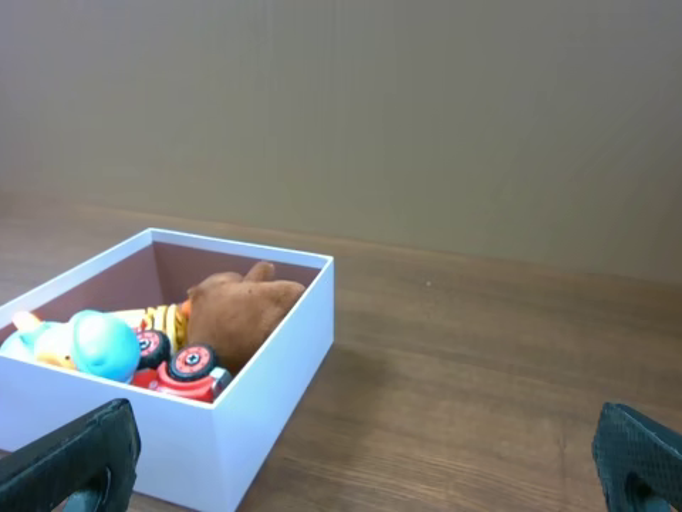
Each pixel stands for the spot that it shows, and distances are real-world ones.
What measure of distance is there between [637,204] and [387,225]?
1.021 ft

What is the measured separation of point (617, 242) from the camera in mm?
551

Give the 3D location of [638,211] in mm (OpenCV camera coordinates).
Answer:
(358, -54, 528)

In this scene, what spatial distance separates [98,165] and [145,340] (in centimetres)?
51.9

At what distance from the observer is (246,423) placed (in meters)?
0.282

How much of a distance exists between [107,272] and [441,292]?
0.342 metres

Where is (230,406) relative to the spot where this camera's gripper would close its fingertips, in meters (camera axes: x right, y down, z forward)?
(-0.066, 0.048, 0.163)

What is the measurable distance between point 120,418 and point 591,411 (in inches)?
14.71

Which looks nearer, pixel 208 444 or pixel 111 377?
pixel 208 444

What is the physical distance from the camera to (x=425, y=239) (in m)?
0.630

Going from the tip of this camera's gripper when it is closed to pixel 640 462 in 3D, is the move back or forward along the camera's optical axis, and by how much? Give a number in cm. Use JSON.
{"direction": "back", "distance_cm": 1.8}

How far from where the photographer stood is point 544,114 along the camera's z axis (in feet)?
1.695

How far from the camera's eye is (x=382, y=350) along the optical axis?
1.416ft

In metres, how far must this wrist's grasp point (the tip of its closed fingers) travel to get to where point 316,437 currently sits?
0.264

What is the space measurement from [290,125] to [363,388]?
0.378 metres

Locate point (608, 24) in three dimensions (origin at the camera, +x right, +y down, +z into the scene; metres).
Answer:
(0.280, -0.242, 0.460)

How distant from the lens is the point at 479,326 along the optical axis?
0.468m

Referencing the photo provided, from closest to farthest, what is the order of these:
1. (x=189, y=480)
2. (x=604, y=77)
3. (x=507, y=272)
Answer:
(x=189, y=480) → (x=604, y=77) → (x=507, y=272)

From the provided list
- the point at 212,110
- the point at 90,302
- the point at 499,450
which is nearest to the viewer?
the point at 499,450

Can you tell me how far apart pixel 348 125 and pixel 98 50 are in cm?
37.2

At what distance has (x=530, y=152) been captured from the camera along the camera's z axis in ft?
1.770

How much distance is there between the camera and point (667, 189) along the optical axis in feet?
1.671

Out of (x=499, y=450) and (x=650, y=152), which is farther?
(x=650, y=152)

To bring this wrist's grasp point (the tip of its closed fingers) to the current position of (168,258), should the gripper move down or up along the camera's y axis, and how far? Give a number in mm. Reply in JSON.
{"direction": "up", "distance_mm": 32}

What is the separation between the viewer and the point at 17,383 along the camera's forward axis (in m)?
0.288

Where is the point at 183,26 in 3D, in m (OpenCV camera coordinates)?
(-0.202, -0.297, 0.605)

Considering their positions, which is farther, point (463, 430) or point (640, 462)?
point (463, 430)
